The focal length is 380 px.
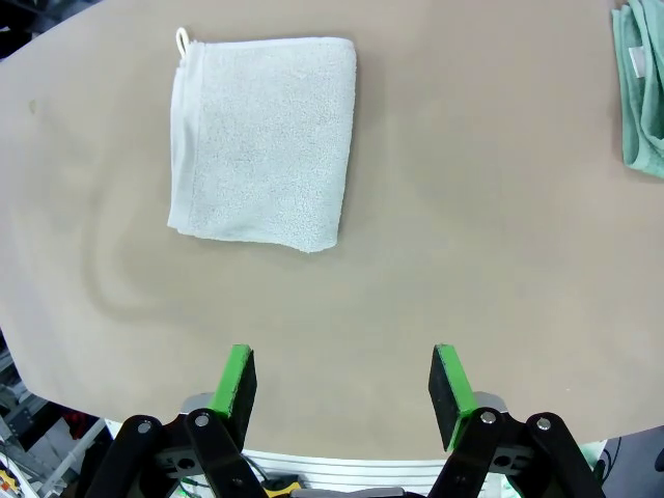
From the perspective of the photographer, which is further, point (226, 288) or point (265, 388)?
point (265, 388)

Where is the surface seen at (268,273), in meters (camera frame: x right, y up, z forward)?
(-0.067, -0.017, 0.381)

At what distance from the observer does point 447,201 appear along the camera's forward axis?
329 mm

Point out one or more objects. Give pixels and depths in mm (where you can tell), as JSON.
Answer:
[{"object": "folded sea-green towel", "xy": [643, 100]}, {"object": "folded cream-white towel", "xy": [260, 138], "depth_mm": 337}]

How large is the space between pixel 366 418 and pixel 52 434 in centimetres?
218.1

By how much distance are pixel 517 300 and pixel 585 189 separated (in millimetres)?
131

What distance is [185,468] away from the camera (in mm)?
90

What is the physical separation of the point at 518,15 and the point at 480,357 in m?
0.34

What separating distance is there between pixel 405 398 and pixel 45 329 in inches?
22.24

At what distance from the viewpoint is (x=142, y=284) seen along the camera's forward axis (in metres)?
0.41

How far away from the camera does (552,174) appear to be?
0.30m

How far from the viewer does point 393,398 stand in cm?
40.6

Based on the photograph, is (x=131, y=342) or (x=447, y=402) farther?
(x=131, y=342)

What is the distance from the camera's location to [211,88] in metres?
0.33

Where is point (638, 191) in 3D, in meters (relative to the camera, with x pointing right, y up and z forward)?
(0.310, 0.066, 0.289)

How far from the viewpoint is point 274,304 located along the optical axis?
1.283ft

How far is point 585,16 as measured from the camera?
0.25 metres

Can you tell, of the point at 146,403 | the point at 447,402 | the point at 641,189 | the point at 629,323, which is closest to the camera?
the point at 447,402
